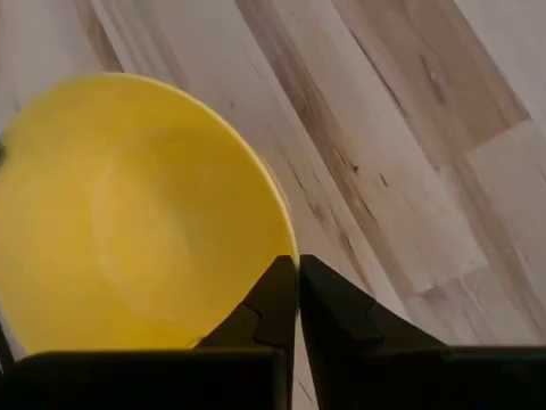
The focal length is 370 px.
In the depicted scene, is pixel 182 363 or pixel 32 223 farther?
pixel 32 223

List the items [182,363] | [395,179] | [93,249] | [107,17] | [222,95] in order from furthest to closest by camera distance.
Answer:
[107,17] → [222,95] → [395,179] → [93,249] → [182,363]

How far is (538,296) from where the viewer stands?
16.4cm

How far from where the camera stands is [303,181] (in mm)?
204

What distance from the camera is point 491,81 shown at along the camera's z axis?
0.167 metres

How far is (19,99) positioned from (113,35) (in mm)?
110

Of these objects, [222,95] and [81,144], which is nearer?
[81,144]

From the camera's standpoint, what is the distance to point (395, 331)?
0.062 m

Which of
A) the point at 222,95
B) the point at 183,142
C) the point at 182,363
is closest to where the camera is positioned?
the point at 182,363

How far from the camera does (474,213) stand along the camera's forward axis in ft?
0.565

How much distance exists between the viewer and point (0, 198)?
13.1 centimetres

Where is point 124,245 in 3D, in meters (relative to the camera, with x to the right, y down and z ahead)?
(-0.064, 0.017, 0.157)

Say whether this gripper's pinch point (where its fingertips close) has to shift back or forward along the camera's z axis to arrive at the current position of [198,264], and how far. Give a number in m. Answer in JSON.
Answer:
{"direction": "forward", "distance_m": 0.042}

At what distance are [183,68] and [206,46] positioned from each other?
0.81 inches

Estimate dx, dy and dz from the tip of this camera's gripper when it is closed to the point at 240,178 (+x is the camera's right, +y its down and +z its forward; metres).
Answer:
(-0.020, -0.028, 0.022)

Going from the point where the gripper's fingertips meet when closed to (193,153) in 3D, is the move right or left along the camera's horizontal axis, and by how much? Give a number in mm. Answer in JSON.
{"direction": "left", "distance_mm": 38}

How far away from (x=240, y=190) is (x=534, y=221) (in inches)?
5.13

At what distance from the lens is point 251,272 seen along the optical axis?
0.460 feet

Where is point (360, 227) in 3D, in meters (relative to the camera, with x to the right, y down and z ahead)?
(0.045, 0.011, 0.193)

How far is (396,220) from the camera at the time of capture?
0.186 m

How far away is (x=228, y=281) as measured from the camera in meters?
0.147

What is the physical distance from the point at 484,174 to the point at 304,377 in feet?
0.467

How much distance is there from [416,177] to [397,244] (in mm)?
34

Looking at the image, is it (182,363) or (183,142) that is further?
(183,142)

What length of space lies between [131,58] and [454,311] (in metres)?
0.247

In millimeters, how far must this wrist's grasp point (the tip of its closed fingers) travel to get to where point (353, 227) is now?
92

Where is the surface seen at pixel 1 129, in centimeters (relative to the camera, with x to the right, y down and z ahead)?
(-23.1, -6.4, 30.7)
